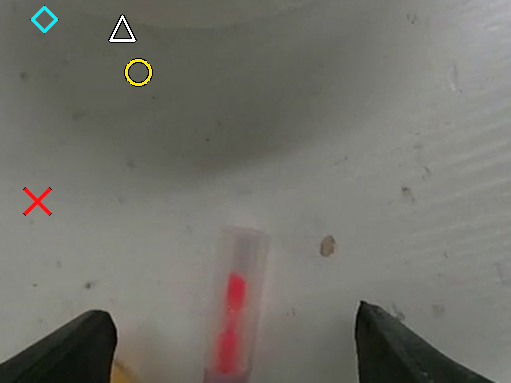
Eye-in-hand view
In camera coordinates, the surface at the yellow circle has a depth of seventeen centimetres.
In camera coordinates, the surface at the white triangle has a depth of seventeen centimetres.
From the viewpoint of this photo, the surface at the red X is eighteen centimetres away.
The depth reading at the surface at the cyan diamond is eighteen centimetres.
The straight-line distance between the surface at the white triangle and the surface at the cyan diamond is two centimetres.
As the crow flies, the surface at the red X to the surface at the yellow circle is five centimetres.
